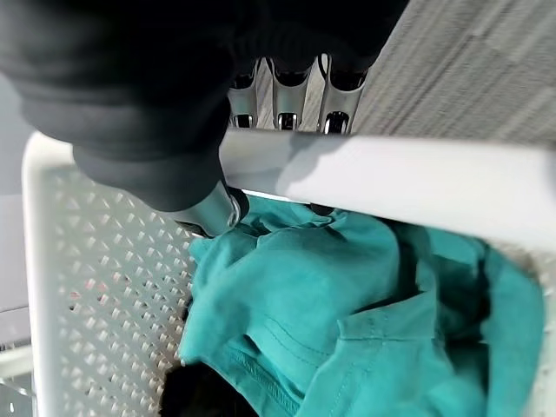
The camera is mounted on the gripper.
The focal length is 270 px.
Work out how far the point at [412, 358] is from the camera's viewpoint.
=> 0.131 m.
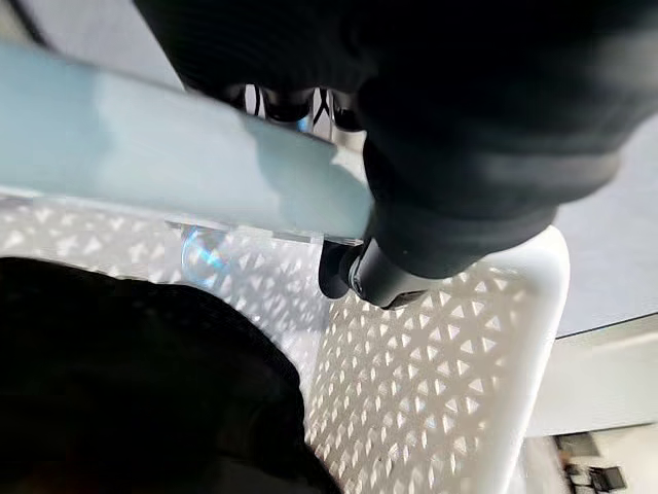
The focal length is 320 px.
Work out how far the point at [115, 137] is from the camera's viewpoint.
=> 0.074 m.
